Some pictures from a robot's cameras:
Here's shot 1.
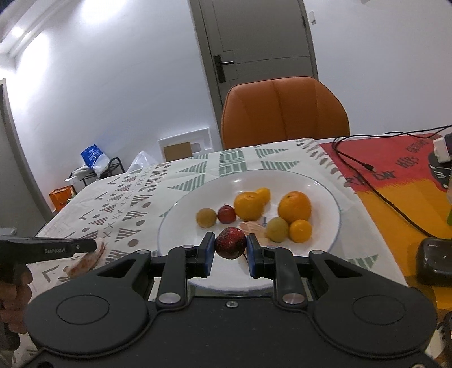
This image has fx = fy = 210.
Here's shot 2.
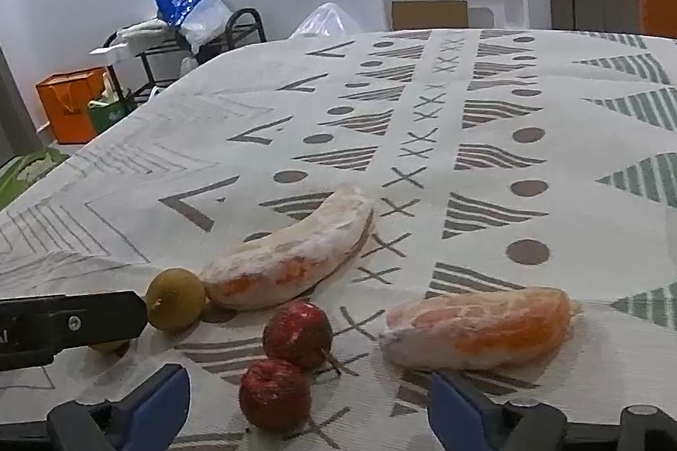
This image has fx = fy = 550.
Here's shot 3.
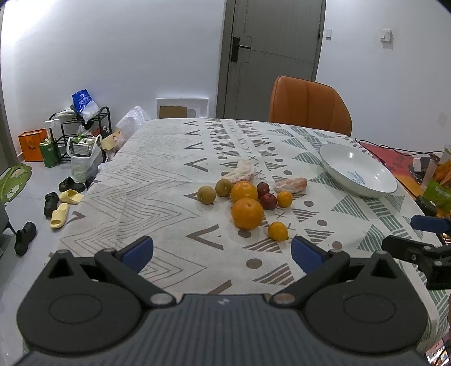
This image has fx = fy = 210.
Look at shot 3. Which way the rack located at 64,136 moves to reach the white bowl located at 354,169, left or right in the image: right.
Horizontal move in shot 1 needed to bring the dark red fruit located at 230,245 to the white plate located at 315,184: right.
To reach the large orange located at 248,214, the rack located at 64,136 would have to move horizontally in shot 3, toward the right.
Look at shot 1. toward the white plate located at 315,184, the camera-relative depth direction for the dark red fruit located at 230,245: farther
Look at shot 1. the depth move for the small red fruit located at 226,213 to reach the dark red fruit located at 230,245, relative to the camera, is closer
